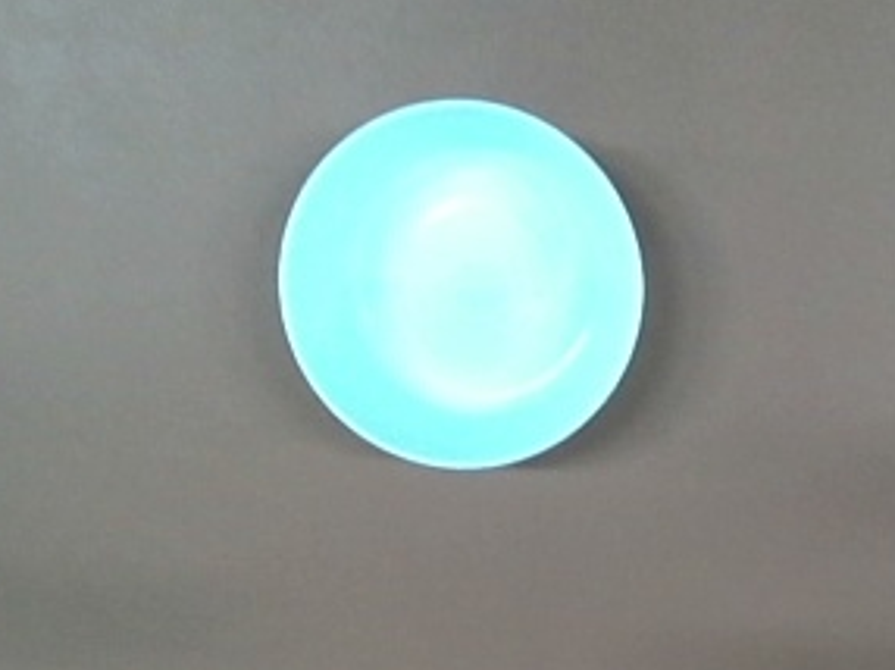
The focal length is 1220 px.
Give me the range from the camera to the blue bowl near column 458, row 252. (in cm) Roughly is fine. 43
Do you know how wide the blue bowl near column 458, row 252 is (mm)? 124
